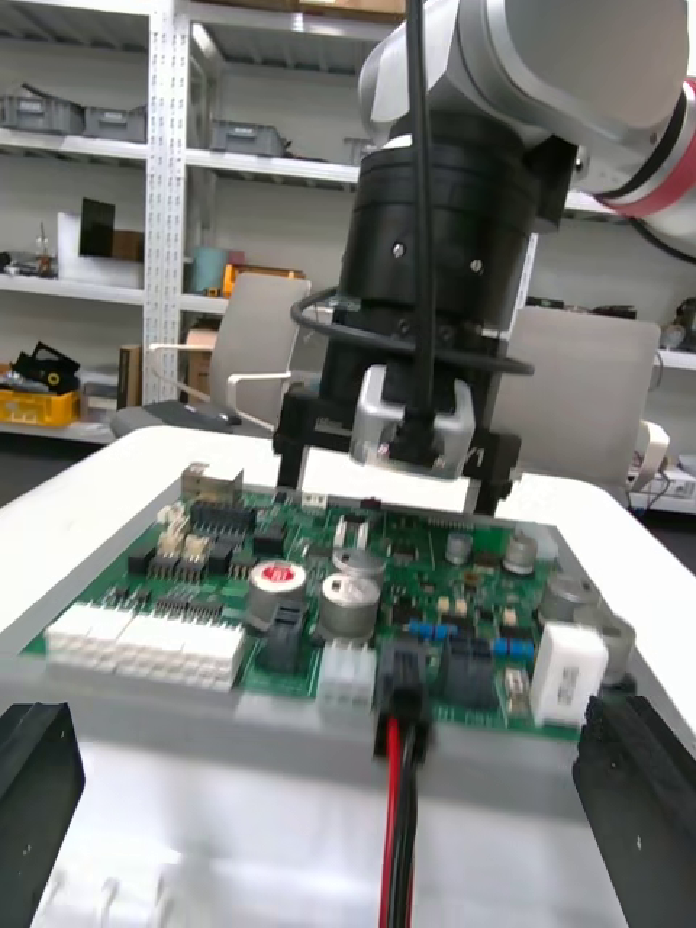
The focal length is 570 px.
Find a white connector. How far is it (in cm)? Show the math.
Location: (341, 674)
Edges: (343, 707), (350, 645)
Size in the image = sqrt((350 - 343)**2 + (707 - 645)**2) = 62 px
Actual size ~ 1.7 cm
Distance from the camera = focal length * actual size / size in the image = 570 * 1.7 / 62 = 15.6 cm
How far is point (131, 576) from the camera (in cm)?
20.2
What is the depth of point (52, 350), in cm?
260.6
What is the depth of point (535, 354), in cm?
173.6
